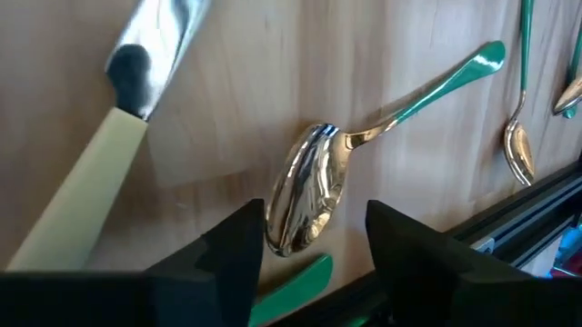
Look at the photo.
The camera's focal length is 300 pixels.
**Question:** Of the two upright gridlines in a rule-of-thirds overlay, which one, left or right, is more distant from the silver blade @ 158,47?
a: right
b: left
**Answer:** a: right

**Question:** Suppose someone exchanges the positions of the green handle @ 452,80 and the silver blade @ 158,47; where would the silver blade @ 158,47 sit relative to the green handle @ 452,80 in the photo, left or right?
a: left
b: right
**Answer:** b: right

